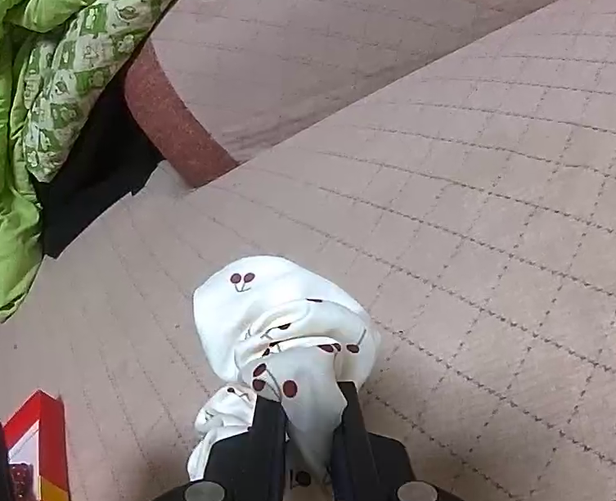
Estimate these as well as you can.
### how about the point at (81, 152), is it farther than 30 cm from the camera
yes

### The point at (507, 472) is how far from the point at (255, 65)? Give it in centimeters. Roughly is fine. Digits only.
43

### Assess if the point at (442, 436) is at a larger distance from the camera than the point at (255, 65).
no

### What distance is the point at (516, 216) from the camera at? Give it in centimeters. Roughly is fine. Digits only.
26

